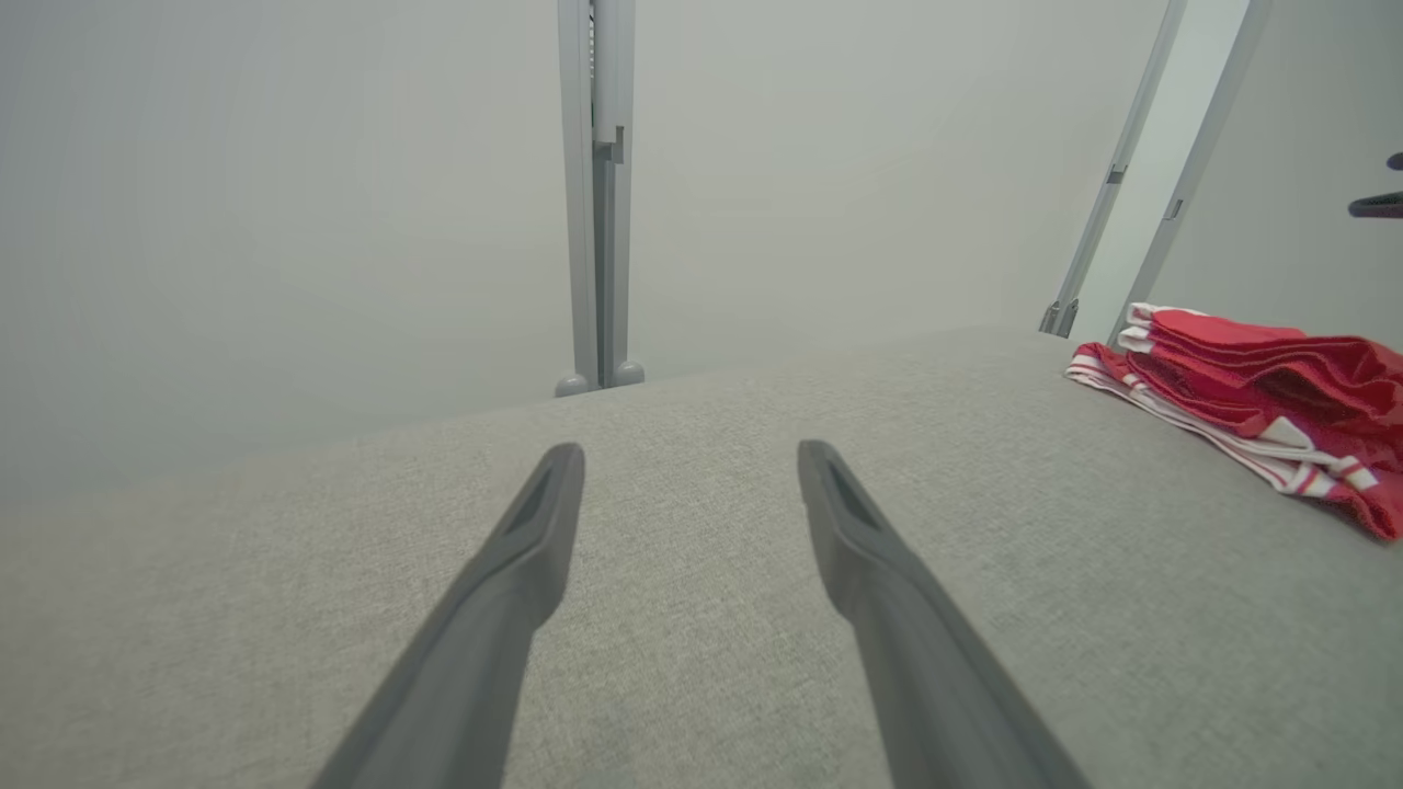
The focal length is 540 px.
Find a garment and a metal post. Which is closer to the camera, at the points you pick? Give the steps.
Garment: at (1261, 396), depth ≈ 30.3 cm
Metal post: at (605, 220), depth ≈ 57.5 cm
Comparison: 30.3 < 57.5
Closer to the camera: garment
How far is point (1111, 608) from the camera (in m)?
0.19
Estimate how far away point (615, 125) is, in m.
0.53
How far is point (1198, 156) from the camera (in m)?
0.87
